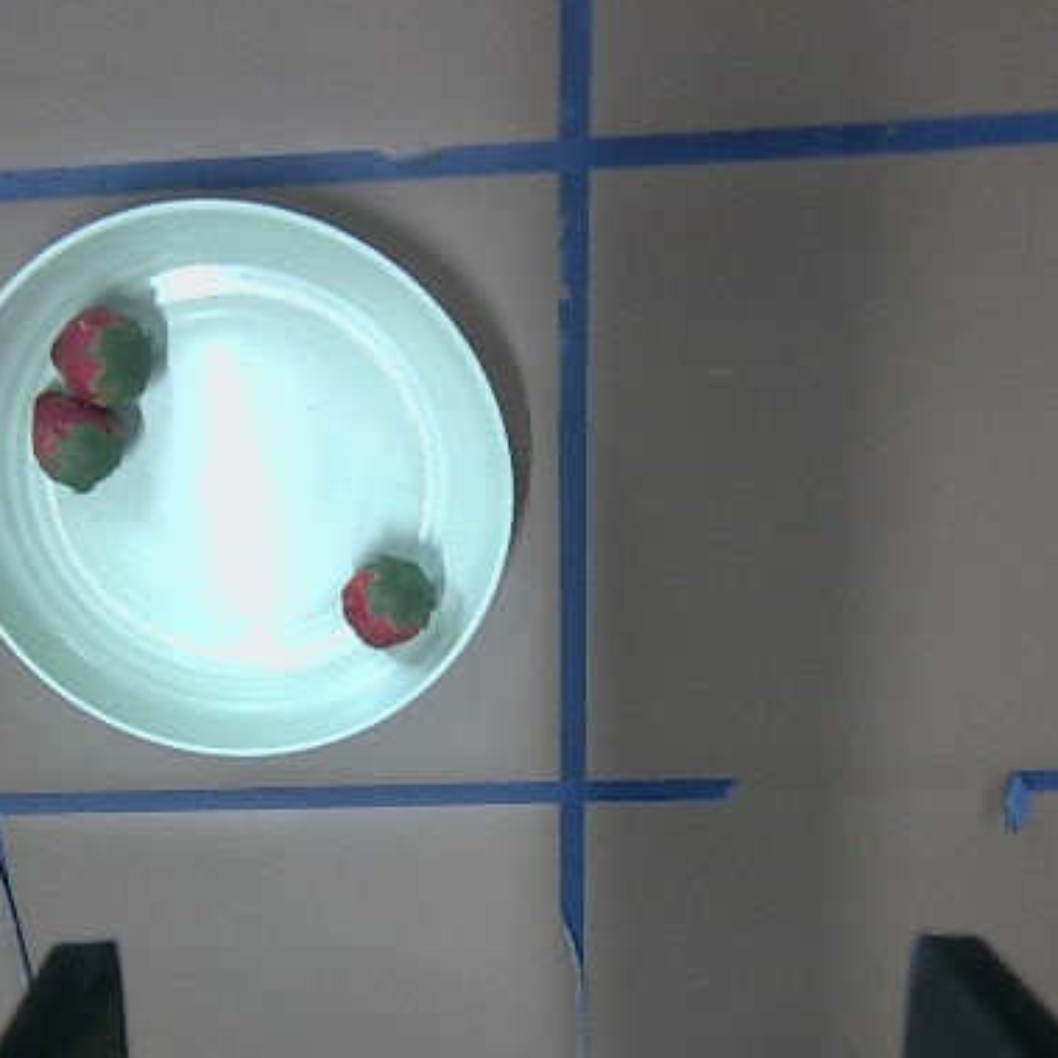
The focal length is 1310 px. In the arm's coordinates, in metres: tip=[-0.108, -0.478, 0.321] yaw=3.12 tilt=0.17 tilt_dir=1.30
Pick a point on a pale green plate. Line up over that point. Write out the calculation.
Pale green plate: at (319, 434)
Spot straight below the gripper: (509, 444)
Offset right in the picture ≈ -0.067 m
Offset up in the picture ≈ 0.000 m
Picture right, in the arm's axes = (cos(yaw), sin(yaw)) = (cos(3.12), sin(3.12)) = (-1.000, 0.022)
Picture up, in the arm's axes = (-sin(yaw), cos(yaw)) = (-0.022, -1.000)
Move = offset right * picture right + offset up * picture up = -0.067 * (-1.000, 0.022) + 0.000 * (-0.022, -1.000) = (0.067, -0.001) m
Target = tip + move = (-0.108, -0.478) + (0.067, -0.001) = (-0.041, -0.479) m
Length of the move = sqrt(0.067^2 + (-0.001)^2) = 0.067 m
Lined up before moving (within 0.02 m)? 0.067 >= 0.02, so no
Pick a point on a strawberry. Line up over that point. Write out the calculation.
Strawberry: at (386, 598)
Spot straight below the gripper: (509, 444)
Offset right in the picture ≈ -0.042 m
Offset up in the picture ≈ -0.052 m
Picture right, in the arm's axes = (cos(yaw), sin(yaw)) = (cos(3.12), sin(3.12)) = (-1.000, 0.022)
Picture up, in the arm's axes = (-sin(yaw), cos(yaw)) = (-0.022, -1.000)
Move = offset right * picture right + offset up * picture up = -0.042 * (-1.000, 0.022) + (-0.052) * (-0.022, -1.000) = (0.043, 0.051) m
Target = tip + move = (-0.108, -0.478) + (0.043, 0.051) = (-0.065, -0.427) m
Length of the move = sqrt(0.043^2 + 0.051^2) = 0.067 m
Lined up before moving (within 0.02 m)? 0.067 >= 0.02, so no
